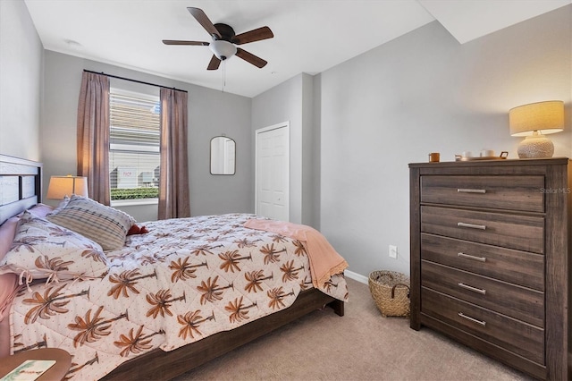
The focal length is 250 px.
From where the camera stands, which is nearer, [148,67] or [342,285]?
[342,285]

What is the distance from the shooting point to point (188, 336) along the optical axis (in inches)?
54.7

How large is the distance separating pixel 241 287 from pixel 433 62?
2.62 m

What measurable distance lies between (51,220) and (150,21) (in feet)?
6.66

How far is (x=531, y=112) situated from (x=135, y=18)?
331 centimetres

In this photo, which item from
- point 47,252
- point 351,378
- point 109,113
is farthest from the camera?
point 109,113

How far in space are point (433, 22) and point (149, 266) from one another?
3.09 metres

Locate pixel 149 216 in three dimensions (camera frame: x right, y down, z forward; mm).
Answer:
(-2008, 389, 3684)

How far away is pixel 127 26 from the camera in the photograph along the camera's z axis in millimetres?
2504

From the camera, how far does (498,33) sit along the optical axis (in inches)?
78.0

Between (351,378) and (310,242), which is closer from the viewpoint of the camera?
(351,378)

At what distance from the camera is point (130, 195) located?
359cm

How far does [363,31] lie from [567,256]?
2423mm

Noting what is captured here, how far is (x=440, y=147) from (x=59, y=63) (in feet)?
14.3

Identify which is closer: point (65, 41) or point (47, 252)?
point (47, 252)

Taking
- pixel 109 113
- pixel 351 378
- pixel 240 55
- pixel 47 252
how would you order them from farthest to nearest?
pixel 109 113 → pixel 240 55 → pixel 351 378 → pixel 47 252

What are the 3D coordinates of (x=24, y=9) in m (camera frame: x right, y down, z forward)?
(-2.27, -1.57, 2.17)

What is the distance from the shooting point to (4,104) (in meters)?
1.67

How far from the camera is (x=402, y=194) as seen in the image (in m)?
2.60

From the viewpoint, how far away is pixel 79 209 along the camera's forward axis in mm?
1716

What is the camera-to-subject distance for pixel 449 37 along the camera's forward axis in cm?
226

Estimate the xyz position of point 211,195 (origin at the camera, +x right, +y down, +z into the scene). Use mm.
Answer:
(-1264, 83, 4234)

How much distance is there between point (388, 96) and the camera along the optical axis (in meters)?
2.74
